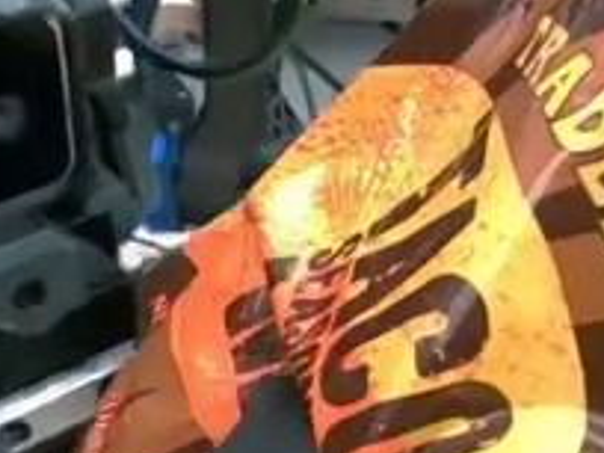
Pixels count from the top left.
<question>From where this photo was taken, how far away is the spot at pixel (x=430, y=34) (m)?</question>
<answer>0.100 m</answer>
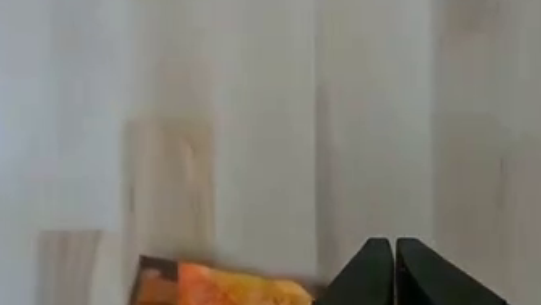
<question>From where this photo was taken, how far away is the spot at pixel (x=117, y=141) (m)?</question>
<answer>0.241 m</answer>
